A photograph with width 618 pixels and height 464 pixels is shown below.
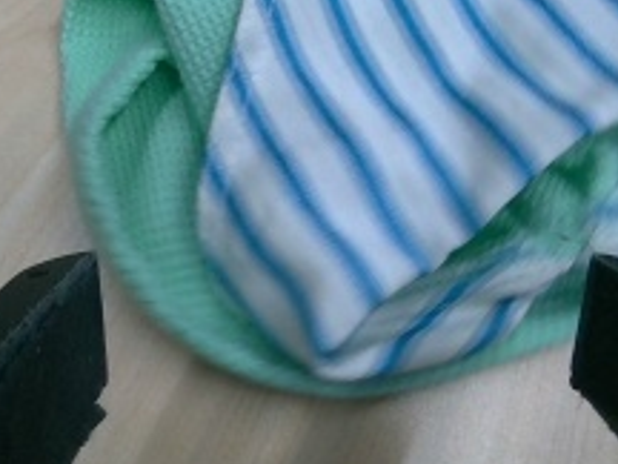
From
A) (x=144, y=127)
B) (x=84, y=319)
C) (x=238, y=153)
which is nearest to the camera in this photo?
(x=84, y=319)

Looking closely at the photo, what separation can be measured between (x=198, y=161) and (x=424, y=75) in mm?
56

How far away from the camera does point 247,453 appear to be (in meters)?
0.130

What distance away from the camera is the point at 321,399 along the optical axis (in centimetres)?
13.7

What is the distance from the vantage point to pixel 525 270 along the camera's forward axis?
0.127m

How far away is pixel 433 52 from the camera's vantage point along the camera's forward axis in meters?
0.150

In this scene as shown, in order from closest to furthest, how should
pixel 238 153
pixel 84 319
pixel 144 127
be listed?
1. pixel 84 319
2. pixel 238 153
3. pixel 144 127

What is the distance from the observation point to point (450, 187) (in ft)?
0.421

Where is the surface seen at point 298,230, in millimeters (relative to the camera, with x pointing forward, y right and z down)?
(120, -2, 0)

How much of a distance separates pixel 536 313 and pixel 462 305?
2.2 centimetres

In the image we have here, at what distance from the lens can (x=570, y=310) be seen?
0.142 metres

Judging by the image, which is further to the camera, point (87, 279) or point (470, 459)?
point (470, 459)

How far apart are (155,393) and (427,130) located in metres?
0.082

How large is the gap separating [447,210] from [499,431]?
54 millimetres

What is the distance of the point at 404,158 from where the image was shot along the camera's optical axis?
0.131 meters

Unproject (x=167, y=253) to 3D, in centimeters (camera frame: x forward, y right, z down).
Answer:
(13.6, -3.1, 0.5)

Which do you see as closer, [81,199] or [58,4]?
[81,199]

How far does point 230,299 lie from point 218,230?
0.049ft

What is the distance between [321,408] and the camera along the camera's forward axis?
0.448 feet

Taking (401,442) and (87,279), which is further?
(401,442)

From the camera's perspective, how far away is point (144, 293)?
0.134 m

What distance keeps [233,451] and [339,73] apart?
86 millimetres

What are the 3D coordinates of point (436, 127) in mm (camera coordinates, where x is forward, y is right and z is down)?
(137, 28, -23)
